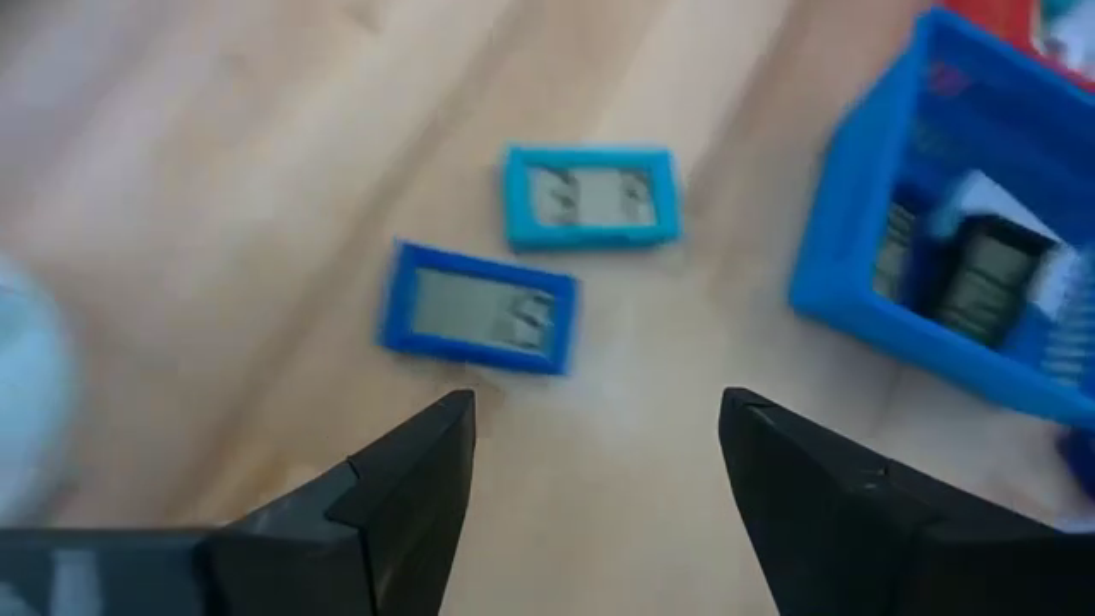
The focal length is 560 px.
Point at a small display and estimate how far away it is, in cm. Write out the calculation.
Location: (591, 195)
Endpoints: (505, 198), (676, 198)
Span in pixels = 676 - 505 = 171 px
Physical span ≈ 6.3 cm
Distance = focal length · physical span / span in pixels = 560 · 6.3 / 171 = 20.6 cm
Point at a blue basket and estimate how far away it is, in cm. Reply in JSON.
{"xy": [967, 110], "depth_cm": 21.8}
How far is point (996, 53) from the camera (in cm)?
19.5
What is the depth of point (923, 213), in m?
0.233
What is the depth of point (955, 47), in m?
0.197
